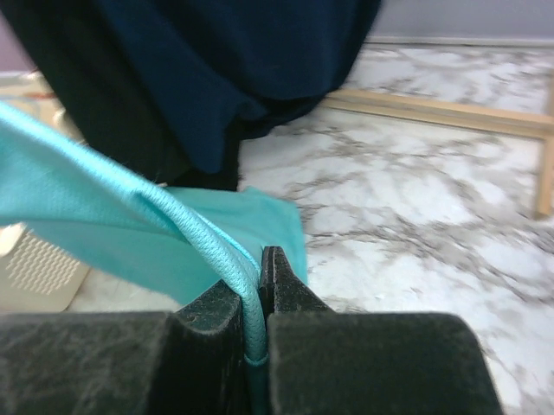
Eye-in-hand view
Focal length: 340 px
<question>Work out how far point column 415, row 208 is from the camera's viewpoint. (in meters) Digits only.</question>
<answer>0.509</answer>
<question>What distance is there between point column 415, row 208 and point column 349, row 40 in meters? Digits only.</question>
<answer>0.266</answer>
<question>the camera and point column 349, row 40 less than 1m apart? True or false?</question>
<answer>True.</answer>
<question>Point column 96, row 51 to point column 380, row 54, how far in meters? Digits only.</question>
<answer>0.523</answer>
